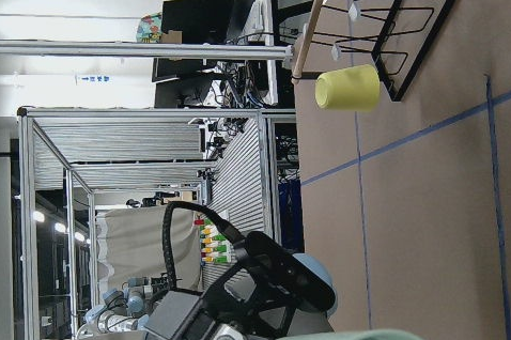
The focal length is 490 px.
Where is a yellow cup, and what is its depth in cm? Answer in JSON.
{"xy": [352, 88], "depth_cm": 78.0}
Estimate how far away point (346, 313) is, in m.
1.151
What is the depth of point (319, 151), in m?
1.271
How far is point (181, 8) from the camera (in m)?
2.188
